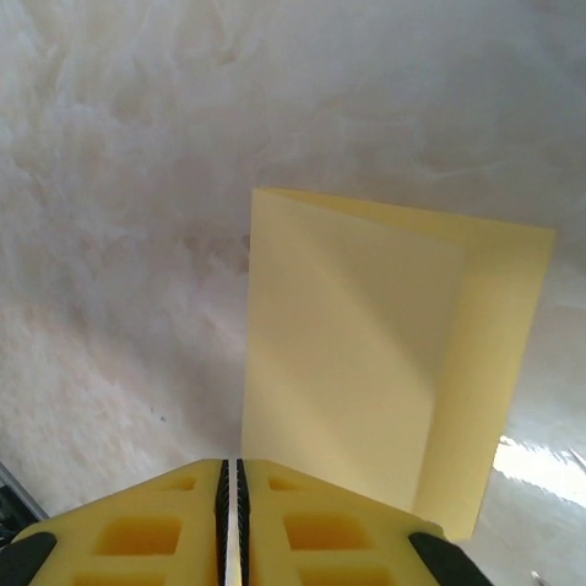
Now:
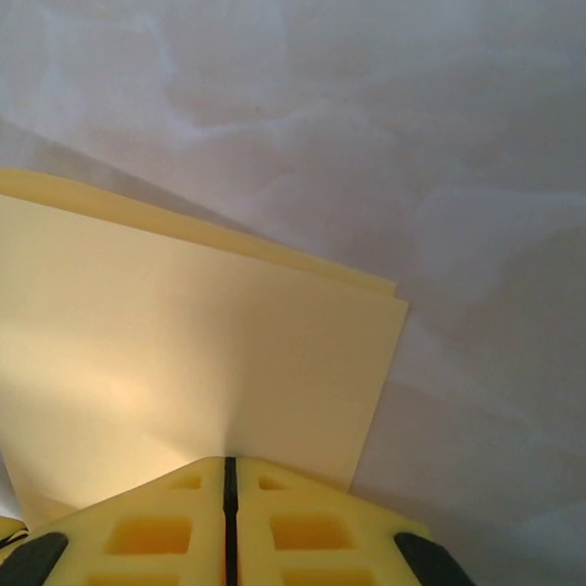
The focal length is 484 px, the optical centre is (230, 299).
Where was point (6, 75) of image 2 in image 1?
[305, 154]
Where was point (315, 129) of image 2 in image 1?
[511, 173]
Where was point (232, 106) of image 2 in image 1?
[460, 164]
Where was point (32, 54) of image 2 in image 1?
[327, 142]
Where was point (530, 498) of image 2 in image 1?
out of view
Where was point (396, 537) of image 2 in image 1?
on the gripper
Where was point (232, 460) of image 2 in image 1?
on the gripper
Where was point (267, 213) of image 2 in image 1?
[479, 219]
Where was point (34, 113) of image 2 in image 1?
[322, 174]
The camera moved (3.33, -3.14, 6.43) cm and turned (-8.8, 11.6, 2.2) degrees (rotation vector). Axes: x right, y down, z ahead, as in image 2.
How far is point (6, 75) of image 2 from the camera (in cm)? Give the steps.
Same point in image 1: (305, 154)
Lens distortion: small
Without the rotation = (305, 154) rotated by (8.8, -11.6, -2.2) degrees = (200, 69)
Disparity in x = 200 - 6 = 194 px
Pixels from centre = 200 - 230 = -30 px
Depth = (focal length * move right - pixels from centre * move ahead) / disparity = (484 * 3.33 - (-30) * 6.43) / 194 = (1611.72 - (-192.9)) / 194 = 1804.62 / 194 = 9.3 cm
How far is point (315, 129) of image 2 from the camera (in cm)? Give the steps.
Same point in image 1: (511, 173)
Lens distortion: small
Without the rotation = (511, 173) rotated by (8.8, -11.6, -2.2) degrees = (397, 96)
Disparity in x = 397 - 315 = 82 px
Pixels from centre = 397 - 230 = 167 px
Depth = (focal length * move right - pixels from centre * move ahead) / disparity = (484 * 3.33 - 167 * 6.43) / 82 = (1611.72 - 1073.81) / 82 = 537.91 / 82 = 6.6 cm
